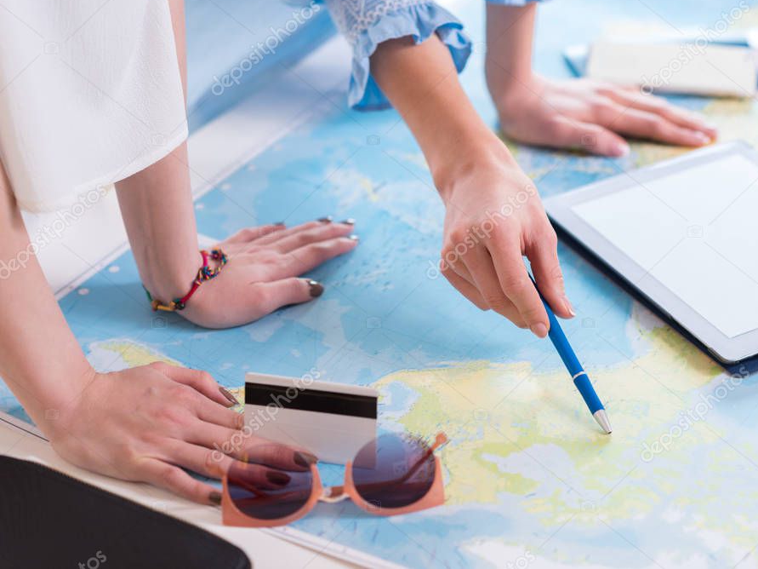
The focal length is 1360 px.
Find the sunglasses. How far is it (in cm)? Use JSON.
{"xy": [364, 485], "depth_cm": 87.2}
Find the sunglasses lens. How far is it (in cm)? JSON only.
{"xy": [393, 470], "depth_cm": 87.5}
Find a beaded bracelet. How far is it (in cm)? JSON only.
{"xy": [196, 282], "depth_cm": 100.6}
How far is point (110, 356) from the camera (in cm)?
97.4
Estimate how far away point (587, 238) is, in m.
1.069
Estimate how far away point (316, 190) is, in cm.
114.4
